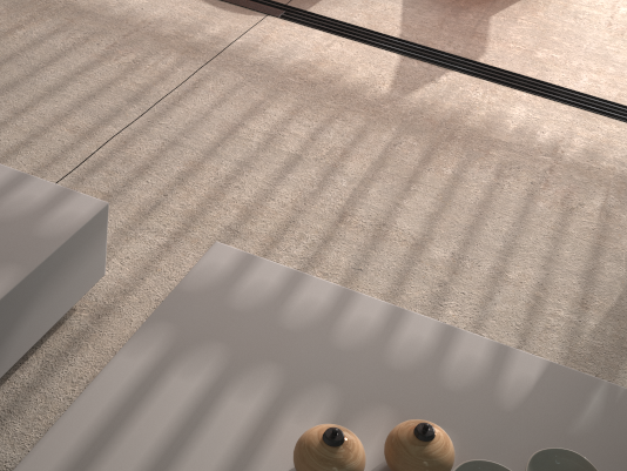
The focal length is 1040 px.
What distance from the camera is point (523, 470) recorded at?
1837 millimetres

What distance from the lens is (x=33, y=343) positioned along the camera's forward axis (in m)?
2.21

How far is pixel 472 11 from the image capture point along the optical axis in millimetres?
4197

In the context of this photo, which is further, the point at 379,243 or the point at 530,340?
the point at 379,243

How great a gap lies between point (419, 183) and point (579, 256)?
0.50 meters

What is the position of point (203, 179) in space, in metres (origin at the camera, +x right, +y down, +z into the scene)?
(-0.30, -0.16, 2.88)

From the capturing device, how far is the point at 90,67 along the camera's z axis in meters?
3.31

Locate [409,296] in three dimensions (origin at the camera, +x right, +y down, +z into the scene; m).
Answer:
(0.24, 0.15, 2.59)

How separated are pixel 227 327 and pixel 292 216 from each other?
0.80 meters

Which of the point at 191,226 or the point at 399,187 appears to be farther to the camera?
the point at 399,187

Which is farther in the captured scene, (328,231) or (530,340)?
(328,231)

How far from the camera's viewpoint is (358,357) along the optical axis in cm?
201

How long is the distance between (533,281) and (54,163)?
51.9 inches

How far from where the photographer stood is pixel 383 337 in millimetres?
2068

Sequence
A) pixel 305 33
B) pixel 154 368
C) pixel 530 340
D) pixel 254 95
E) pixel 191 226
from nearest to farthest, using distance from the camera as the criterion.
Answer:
pixel 154 368, pixel 530 340, pixel 191 226, pixel 254 95, pixel 305 33

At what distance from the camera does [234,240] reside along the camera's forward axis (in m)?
2.68

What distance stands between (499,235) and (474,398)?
0.96m

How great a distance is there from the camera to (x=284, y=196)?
2.87 m

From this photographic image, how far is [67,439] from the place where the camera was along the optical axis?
177 cm

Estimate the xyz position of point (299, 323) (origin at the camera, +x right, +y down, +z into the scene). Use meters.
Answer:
(-0.03, 0.17, 2.07)

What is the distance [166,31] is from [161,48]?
14 centimetres

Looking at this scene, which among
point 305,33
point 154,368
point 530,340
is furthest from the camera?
point 305,33

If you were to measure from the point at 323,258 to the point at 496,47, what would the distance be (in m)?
1.63
